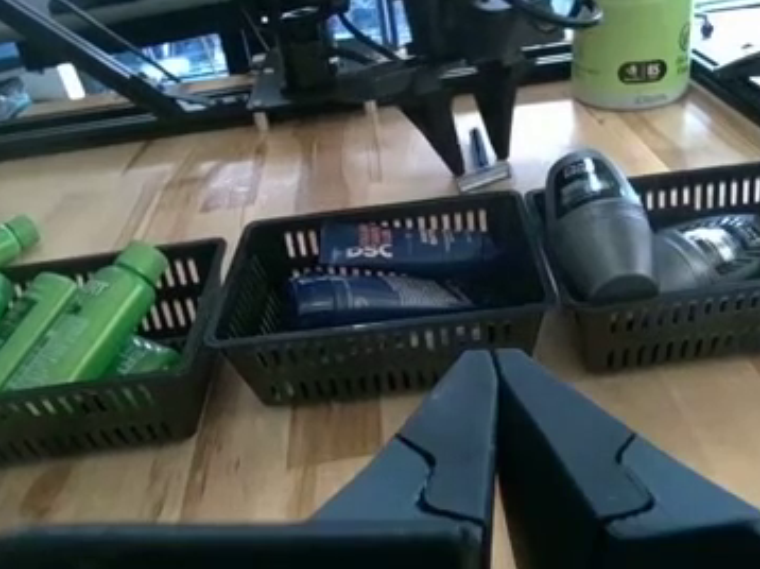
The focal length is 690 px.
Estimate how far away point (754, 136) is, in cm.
53.2
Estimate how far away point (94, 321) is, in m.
0.32
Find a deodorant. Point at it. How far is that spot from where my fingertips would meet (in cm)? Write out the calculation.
Where the fingertips would meet: at (503, 372), depth: about 10.9 cm
Deodorant: at (599, 232), depth: about 29.7 cm
Forward = object depth - fingertip depth = 29.7 - 10.9 = 18.8 cm
Right of the fingertips: about 6.0 cm
Down from the fingertips: about -2.8 cm
Distance = sqrt(forward^2 + right^2 + down^2) = sqrt(18.8^2 + 6.0^2 + (-2.8)^2) = 19.9 cm
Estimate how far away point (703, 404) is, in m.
0.30
